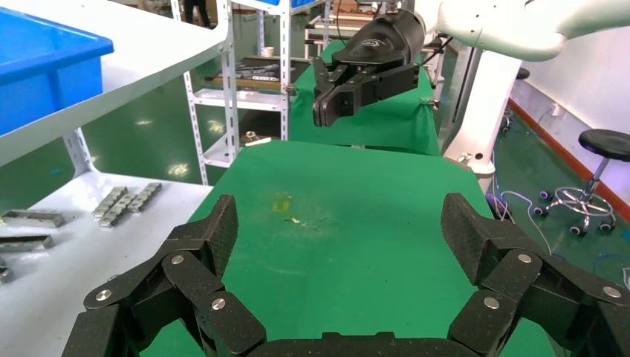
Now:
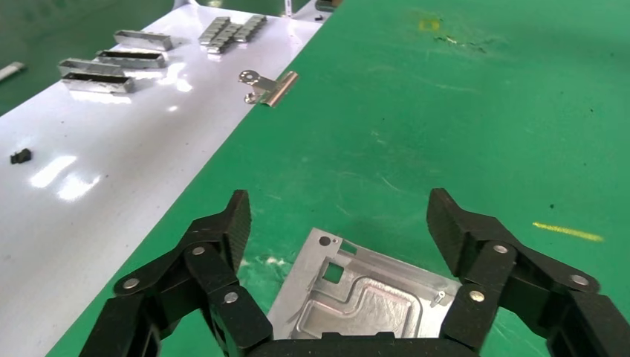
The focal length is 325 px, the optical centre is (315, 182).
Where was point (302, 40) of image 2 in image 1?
[193, 205]
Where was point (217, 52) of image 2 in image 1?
[109, 226]
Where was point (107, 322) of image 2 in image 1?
on the gripper
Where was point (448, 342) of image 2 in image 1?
on the gripper
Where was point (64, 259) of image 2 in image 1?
out of view
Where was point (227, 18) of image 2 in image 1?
[123, 189]
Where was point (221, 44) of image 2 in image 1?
[113, 219]
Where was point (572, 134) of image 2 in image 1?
[368, 308]
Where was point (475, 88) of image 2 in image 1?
[305, 270]
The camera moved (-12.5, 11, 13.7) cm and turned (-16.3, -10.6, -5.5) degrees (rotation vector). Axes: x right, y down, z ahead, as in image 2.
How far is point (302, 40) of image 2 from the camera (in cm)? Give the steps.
Match in image 1: (193, 205)
Lens distortion: small
With the camera's turn undone = (193, 205) rotated by (16.3, 10.6, 5.5) degrees = (259, 104)
Shift in y = 104 - 40 = 64 px
Pixels from centre = 104 - 182 = -78 px
Depth = (focal length * move down - pixels from centre * move ahead) / shift = (325 * 11 - (-78) * 13.7) / 64 = (3575 - (-1068.6)) / 64 = 4643.6 / 64 = 72.6 cm
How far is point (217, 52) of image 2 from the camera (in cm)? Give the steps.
Match in image 1: (109, 226)
Lens distortion: small
With the camera's turn undone = (109, 226) rotated by (16.3, 10.6, 5.5) degrees = (185, 117)
Shift in y = 117 - 52 = 65 px
Pixels from centre = 117 - 182 = -65 px
Depth = (focal length * move down - pixels from centre * move ahead) / shift = (325 * 11 - (-65) * 13.7) / 65 = (3575 - (-890.5)) / 65 = 4465.5 / 65 = 68.7 cm
